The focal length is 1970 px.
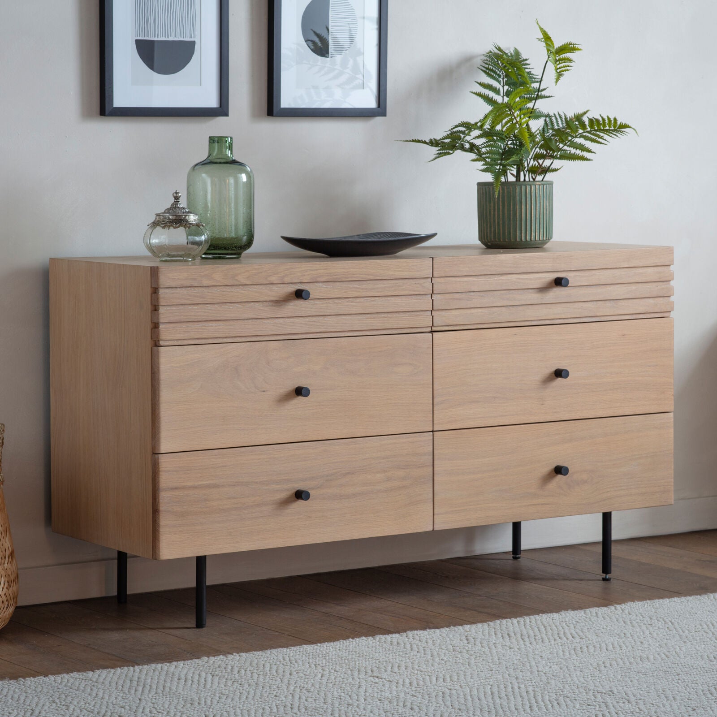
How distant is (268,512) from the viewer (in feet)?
13.6

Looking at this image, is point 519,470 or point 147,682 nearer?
point 147,682

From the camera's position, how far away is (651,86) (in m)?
5.47

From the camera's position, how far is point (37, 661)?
3862 mm

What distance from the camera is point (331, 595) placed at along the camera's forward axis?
4657mm

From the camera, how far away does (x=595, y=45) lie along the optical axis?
5.32 m

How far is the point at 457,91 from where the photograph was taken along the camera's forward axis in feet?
16.7

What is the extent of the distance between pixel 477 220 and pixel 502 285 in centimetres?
57

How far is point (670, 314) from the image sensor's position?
494 centimetres

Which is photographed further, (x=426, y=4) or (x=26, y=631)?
(x=426, y=4)

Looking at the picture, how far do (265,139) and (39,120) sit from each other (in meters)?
0.63

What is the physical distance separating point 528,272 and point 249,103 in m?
0.81

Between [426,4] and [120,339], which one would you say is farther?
[426,4]

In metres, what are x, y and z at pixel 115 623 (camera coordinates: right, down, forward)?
(-0.53, 0.58, 4.28)

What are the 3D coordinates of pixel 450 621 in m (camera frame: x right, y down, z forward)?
(0.20, 0.57, 4.30)

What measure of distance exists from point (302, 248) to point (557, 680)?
119cm

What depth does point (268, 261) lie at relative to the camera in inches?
163

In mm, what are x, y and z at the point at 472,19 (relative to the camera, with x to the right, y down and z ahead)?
(294, -874, 5073)

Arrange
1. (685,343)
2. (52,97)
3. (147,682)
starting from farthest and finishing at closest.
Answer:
(685,343) > (52,97) > (147,682)

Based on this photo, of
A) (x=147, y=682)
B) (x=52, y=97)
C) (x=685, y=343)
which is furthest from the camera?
(x=685, y=343)

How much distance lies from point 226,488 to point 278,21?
122 centimetres

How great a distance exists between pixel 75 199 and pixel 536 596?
1408 mm

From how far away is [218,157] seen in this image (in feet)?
14.3
